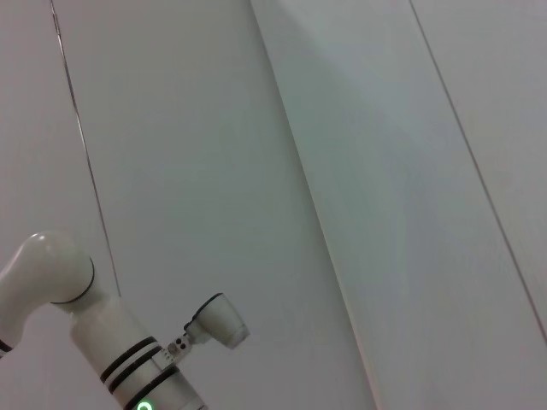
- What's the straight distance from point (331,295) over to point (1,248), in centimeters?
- 57.4cm.
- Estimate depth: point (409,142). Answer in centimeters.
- 76.0cm.
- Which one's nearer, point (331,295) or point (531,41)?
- Point (531,41).
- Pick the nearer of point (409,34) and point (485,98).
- Point (485,98).
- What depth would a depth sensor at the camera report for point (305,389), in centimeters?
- 92.1cm.
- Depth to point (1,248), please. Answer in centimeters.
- 81.2cm.
